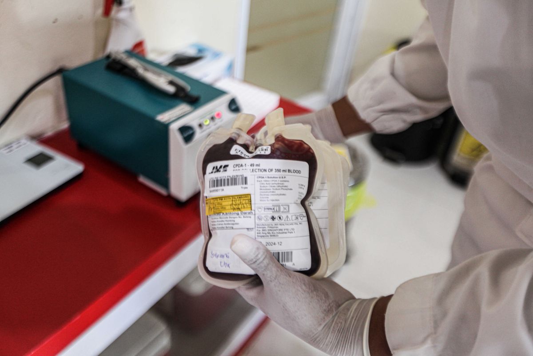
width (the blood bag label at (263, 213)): 9.5cm.
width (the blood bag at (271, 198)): 14.2cm.
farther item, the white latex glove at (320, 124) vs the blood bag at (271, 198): The white latex glove.
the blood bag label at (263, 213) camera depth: 49.2cm.
